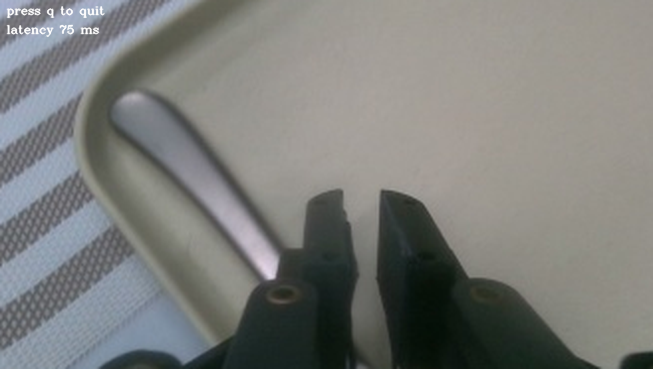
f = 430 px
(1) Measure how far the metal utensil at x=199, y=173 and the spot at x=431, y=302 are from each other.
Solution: 3.3 inches.
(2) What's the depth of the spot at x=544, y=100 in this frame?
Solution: 5.6 inches.
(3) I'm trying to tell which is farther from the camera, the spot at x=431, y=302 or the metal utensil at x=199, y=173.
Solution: The metal utensil at x=199, y=173.
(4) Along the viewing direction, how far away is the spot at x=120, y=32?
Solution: 5.9 inches.
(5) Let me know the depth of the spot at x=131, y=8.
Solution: 6.1 inches.
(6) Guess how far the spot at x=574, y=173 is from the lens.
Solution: 5.3 inches.
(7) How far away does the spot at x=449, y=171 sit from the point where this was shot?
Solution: 5.3 inches.
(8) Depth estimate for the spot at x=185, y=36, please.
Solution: 5.5 inches.
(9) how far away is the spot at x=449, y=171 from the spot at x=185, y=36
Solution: 3.7 inches.
